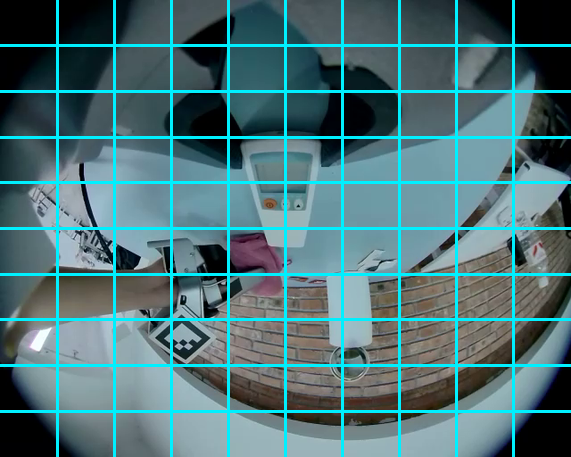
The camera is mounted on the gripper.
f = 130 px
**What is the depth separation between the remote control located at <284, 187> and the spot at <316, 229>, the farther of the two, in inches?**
3.2

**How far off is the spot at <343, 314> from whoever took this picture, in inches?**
12.7

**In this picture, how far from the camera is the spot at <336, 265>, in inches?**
13.1

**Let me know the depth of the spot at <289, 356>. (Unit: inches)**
19.5

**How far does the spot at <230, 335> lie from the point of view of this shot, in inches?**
25.1

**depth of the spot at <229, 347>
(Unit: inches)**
23.7

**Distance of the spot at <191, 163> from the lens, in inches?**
4.2

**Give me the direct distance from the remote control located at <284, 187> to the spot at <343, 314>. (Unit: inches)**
14.9

